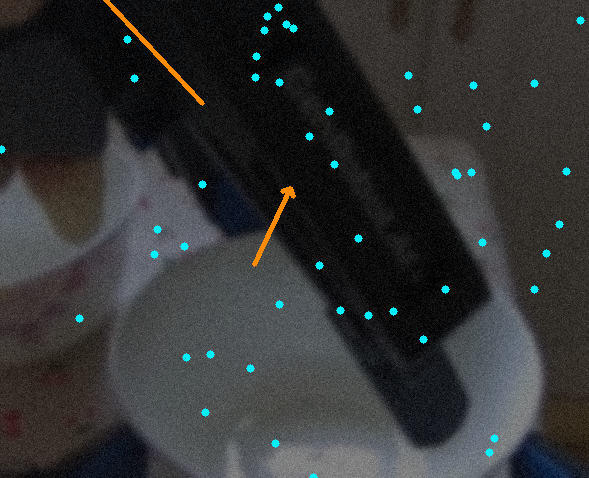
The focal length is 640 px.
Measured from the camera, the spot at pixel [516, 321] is 15.1 centimetres away.
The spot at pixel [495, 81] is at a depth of 60.8 centimetres.
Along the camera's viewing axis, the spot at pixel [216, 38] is 8.6 centimetres out.
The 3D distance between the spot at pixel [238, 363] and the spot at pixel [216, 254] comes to 3.2 centimetres.
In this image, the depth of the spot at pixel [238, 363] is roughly 18.2 centimetres.
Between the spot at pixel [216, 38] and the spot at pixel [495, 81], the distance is 57.6 centimetres.
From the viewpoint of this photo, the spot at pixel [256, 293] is 18.5 centimetres away.
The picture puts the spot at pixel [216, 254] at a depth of 18.0 centimetres.
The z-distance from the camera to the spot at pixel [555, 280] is 72.5 centimetres.
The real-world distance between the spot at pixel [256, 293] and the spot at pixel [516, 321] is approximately 7.3 centimetres.
